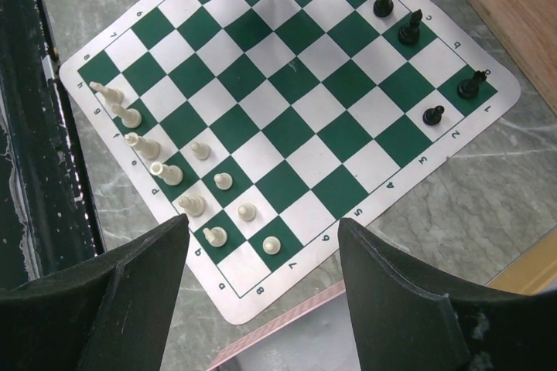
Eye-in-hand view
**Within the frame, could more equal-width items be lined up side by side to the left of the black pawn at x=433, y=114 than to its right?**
Yes

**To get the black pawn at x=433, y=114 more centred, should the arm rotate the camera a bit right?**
Yes

